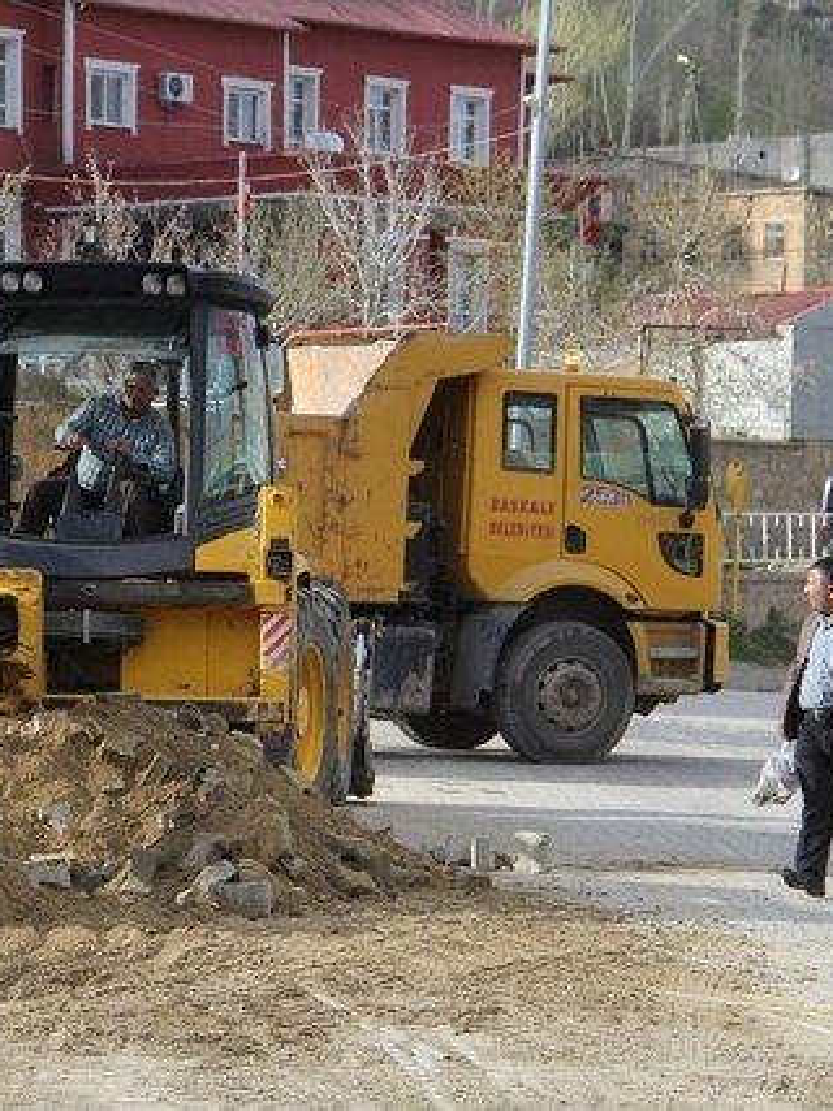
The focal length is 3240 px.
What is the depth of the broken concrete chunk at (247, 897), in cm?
1403.1
